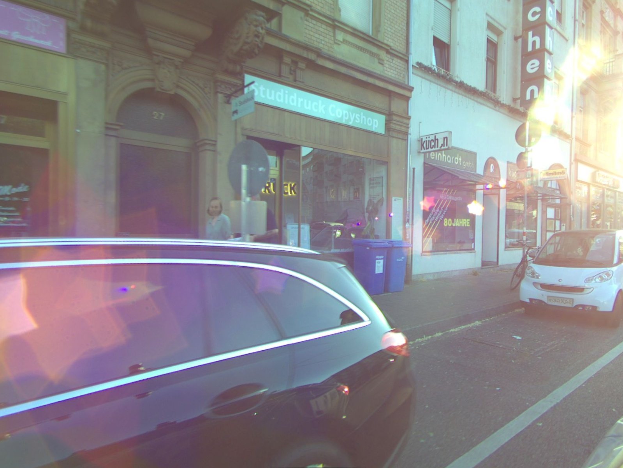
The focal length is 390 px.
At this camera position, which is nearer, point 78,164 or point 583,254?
point 78,164

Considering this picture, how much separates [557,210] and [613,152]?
7951 mm

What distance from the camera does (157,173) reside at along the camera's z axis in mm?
5985

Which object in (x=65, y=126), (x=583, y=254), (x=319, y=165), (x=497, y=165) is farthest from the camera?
(x=497, y=165)

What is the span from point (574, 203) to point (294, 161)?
12979mm

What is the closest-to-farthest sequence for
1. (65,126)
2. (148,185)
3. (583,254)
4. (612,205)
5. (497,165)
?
(65,126), (148,185), (583,254), (497,165), (612,205)

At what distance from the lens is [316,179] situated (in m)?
11.7

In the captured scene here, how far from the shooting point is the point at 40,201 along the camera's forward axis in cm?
550

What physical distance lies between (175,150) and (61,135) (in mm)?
1591

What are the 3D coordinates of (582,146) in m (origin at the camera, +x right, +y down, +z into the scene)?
(12.41, -3.86, 17.37)

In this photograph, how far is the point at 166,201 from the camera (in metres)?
6.13

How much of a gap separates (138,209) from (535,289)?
6.79m

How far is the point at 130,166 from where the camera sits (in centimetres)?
574

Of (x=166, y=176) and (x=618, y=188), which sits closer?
(x=166, y=176)

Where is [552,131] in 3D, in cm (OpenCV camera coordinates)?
(953, -388, 1502)

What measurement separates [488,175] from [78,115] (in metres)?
10.2

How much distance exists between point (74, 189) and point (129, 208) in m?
0.89

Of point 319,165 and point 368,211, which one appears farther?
point 319,165

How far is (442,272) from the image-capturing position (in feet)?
34.0

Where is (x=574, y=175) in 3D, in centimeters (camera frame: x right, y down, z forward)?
(1142, -243, 1649)

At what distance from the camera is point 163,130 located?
19.8 ft

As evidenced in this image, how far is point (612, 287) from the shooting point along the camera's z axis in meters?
6.04

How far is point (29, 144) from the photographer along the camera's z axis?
17.1 ft
